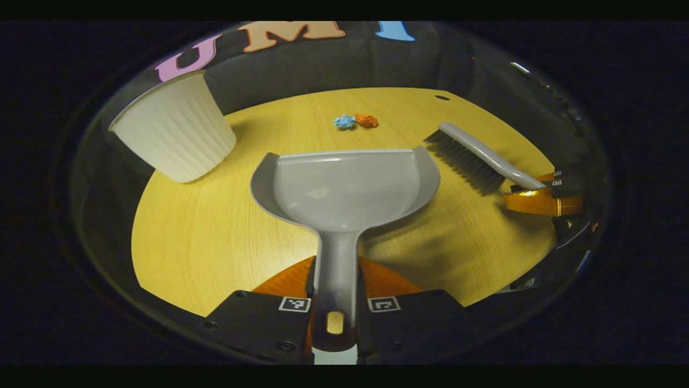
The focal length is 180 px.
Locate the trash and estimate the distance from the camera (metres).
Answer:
[356,121], 0.320 metres

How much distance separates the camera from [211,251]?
16.4cm

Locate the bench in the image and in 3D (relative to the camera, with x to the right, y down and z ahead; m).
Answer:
(204, 243), at (-0.180, 0.073, 0.171)

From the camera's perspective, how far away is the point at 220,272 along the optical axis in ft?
0.48

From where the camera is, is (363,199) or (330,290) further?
(363,199)

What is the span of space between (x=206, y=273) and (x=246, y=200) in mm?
125

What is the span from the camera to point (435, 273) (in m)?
0.14

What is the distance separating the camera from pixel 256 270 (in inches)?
6.01

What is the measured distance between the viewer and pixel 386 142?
27.6cm

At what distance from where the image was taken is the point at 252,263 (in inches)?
6.23

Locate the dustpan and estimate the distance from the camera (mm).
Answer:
(344,187), 205 mm

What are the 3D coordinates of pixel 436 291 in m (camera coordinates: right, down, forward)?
(0.049, 0.057, 0.072)

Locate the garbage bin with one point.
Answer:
(173, 131)

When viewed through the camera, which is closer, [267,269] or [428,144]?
[267,269]

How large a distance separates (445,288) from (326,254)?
0.12 metres

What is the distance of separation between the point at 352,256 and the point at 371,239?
0.05 meters

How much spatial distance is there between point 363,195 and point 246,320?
0.563 feet

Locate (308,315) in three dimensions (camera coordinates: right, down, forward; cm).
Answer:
(-1.5, 6.0, 6.0)

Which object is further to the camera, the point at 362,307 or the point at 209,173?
the point at 209,173

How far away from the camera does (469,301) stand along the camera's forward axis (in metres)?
0.11

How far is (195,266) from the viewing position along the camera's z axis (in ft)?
0.48
